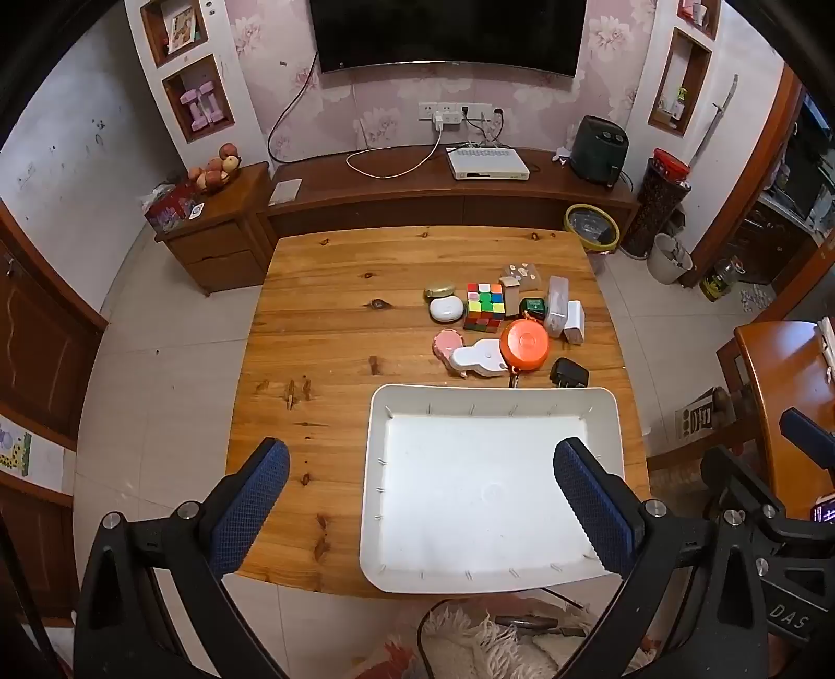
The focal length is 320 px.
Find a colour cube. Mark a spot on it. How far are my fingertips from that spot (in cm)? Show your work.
Where the fingertips would meet: pixel (418, 433), depth ≈ 13.1 cm
Colour cube: pixel (485, 300), depth ≈ 45.9 cm
Forward = object depth - fingertip depth = 45.9 - 13.1 = 32.8 cm
Right of the fingertips ≈ 9.8 cm
Down from the fingertips ≈ -10.6 cm
Total distance = sqrt(forward^2 + right^2 + down^2) = sqrt(32.8^2 + 9.8^2 + (-10.6)^2) = 35.8 cm
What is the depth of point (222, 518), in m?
0.064
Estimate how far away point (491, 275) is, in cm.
55.0
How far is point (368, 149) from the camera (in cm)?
130.0
